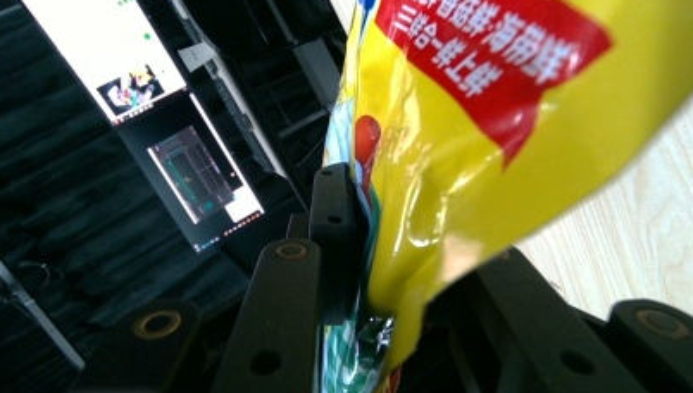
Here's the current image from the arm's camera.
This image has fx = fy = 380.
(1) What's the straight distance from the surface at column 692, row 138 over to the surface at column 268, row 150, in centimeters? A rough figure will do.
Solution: 129cm
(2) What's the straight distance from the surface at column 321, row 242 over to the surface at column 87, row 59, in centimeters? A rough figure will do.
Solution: 186cm
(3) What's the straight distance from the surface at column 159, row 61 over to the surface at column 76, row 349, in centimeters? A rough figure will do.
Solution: 167cm
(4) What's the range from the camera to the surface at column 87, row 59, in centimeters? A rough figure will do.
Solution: 152cm
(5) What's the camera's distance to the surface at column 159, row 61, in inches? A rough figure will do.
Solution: 62in
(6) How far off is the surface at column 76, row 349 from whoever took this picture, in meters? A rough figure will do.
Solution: 2.08m
